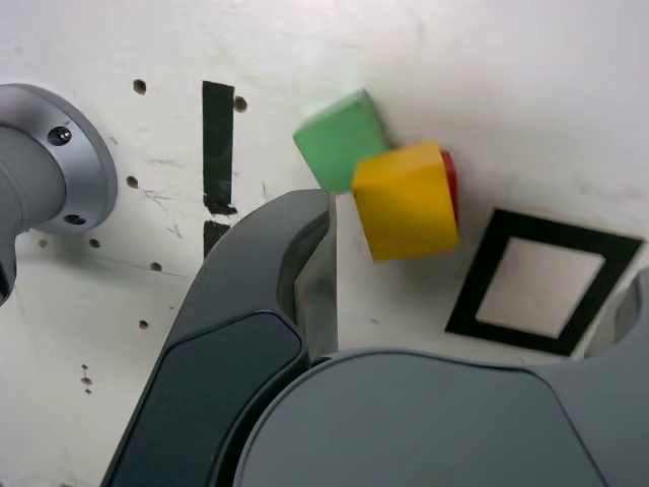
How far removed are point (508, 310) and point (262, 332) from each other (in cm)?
25.9

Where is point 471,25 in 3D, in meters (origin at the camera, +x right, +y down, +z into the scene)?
(0.078, -0.113, 0.204)

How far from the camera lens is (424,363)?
6.1 cm

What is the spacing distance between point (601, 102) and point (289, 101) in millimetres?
173

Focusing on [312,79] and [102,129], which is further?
[102,129]

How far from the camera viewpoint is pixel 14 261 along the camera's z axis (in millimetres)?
233

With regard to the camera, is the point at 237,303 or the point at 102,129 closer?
the point at 237,303

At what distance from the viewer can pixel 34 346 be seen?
378 mm

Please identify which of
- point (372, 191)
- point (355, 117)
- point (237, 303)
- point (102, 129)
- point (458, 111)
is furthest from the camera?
point (102, 129)

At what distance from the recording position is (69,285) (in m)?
0.33

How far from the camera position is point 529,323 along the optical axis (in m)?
0.28

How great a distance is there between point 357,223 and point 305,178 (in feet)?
0.15

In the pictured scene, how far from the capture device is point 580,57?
0.670 feet

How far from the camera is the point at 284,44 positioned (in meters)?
0.22

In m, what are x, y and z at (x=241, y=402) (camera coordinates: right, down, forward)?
(-0.012, 0.025, 0.062)

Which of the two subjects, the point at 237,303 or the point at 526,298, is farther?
the point at 526,298

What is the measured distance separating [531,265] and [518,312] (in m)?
0.04

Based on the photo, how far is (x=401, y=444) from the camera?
5.2cm

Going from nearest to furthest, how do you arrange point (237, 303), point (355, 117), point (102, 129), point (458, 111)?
1. point (237, 303)
2. point (355, 117)
3. point (458, 111)
4. point (102, 129)

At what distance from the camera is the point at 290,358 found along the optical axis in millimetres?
67

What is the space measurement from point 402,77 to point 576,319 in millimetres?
207

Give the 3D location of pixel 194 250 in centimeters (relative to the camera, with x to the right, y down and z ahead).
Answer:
(-9.6, 0.5, 29.8)

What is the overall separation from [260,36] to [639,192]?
23.9 cm
